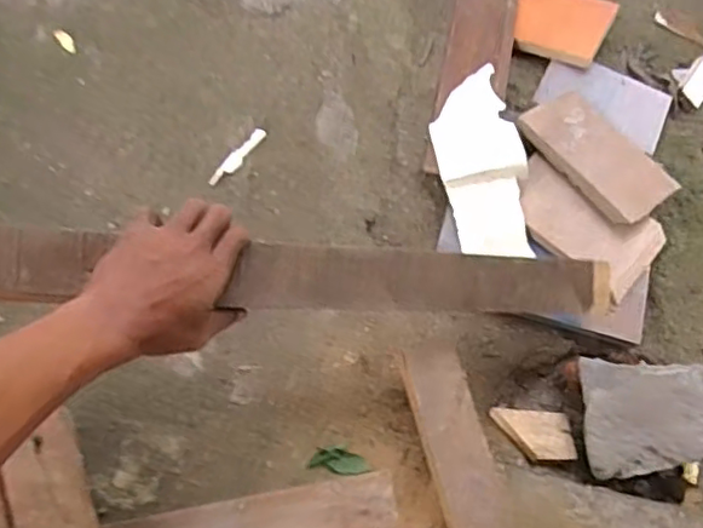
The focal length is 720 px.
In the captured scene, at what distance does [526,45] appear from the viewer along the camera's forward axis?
961 millimetres

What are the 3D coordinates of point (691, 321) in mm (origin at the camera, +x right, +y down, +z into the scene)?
(402, 68, 836)

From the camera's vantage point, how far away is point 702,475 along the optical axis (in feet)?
2.598

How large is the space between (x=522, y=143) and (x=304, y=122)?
10.98 inches

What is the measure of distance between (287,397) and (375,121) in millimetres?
378

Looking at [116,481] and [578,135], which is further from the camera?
[578,135]

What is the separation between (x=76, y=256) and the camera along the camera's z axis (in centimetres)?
54.6

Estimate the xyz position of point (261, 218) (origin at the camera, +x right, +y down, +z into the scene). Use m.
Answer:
(-0.108, -0.055, 0.872)

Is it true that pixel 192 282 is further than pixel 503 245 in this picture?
No

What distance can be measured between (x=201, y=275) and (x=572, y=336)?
470mm

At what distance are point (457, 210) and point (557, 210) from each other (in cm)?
11.8

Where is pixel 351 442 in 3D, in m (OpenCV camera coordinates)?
(0.000, 0.187, 0.755)

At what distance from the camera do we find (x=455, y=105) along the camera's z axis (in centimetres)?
90.5

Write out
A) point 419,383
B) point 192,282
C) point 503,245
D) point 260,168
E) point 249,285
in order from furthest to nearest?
1. point 260,168
2. point 503,245
3. point 419,383
4. point 249,285
5. point 192,282

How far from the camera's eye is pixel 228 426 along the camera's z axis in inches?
30.23

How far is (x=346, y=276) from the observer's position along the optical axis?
62.5 centimetres

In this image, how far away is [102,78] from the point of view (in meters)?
0.965

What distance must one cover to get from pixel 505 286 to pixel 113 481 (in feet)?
1.430

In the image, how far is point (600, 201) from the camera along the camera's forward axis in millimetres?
828

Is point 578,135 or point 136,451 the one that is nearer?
point 136,451

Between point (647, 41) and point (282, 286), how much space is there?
0.721 metres

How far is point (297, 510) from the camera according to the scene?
0.685 metres

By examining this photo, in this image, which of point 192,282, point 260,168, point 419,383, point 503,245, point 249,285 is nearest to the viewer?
point 192,282
